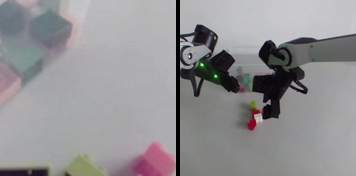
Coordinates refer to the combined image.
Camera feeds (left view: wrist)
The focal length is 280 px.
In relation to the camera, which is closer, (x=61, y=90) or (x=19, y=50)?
(x=19, y=50)

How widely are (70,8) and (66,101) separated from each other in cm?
9.5

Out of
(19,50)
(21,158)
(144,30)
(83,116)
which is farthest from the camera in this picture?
(144,30)

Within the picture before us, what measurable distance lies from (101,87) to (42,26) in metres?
0.106

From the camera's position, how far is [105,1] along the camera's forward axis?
0.377 meters

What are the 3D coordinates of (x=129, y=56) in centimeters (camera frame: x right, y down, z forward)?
(5.0, -3.7, 32.7)

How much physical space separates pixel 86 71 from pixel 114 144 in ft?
0.287

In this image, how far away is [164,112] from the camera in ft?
0.962

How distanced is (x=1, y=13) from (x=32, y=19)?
1.54 inches

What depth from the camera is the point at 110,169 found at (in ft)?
0.825

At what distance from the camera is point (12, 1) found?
0.525 feet

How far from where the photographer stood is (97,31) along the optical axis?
34.2 centimetres

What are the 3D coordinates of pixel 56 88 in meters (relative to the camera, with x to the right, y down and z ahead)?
(-0.033, 0.001, 0.289)

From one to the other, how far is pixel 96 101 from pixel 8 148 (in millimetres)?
101

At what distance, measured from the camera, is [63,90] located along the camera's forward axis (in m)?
0.289

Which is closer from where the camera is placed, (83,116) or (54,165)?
(54,165)

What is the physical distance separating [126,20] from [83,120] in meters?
0.160

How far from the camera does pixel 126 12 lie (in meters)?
0.369

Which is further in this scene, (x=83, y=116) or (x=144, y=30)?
(x=144, y=30)

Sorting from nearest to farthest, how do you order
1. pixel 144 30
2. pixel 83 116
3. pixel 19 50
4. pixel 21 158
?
pixel 19 50, pixel 21 158, pixel 83 116, pixel 144 30

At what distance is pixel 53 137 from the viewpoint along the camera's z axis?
0.259 metres

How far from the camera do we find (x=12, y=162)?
0.240m

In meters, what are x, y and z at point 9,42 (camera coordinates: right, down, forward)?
(-0.055, -0.034, 0.192)
